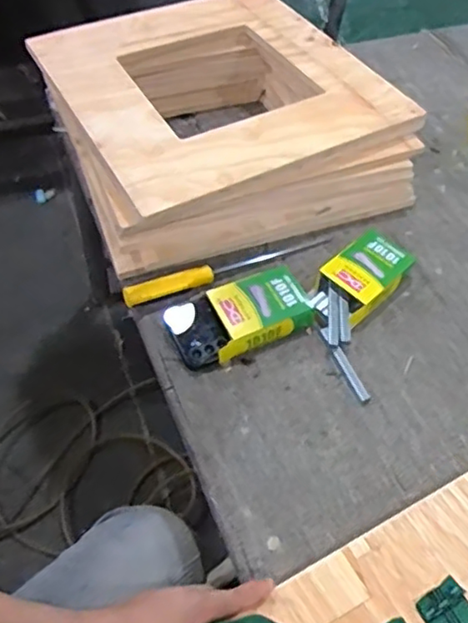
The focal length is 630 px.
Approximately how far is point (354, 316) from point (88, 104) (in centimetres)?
44.0

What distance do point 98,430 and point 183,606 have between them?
742 millimetres

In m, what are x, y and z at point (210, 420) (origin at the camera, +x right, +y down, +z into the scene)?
(-0.025, 0.116, 0.686)

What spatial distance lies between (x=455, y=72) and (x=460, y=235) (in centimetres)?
43.1

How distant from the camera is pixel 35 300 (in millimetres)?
1399

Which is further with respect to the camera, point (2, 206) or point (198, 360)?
point (2, 206)

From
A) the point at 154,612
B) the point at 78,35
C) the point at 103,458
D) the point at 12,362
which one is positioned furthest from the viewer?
the point at 12,362

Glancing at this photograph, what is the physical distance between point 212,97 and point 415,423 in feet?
1.974

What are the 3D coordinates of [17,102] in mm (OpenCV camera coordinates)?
(-562, -541, 1595)

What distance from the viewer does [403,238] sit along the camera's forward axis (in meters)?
0.878

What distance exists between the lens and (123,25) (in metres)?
0.918

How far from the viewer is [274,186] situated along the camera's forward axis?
31.13 inches

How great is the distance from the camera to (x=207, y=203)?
0.751 m

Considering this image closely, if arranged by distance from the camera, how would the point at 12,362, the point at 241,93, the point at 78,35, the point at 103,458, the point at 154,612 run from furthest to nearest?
the point at 12,362 → the point at 103,458 → the point at 241,93 → the point at 78,35 → the point at 154,612

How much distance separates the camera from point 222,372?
2.385 ft

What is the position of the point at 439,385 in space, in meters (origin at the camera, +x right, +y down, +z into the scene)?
(0.235, 0.084, 0.734)

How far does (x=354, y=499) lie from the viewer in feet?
2.137

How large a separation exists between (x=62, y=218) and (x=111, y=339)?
0.383 metres

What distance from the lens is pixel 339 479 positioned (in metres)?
0.658

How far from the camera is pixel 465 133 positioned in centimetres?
104.6

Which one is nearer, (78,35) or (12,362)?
(78,35)

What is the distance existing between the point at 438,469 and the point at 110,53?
2.285ft

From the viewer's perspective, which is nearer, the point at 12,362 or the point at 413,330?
the point at 413,330
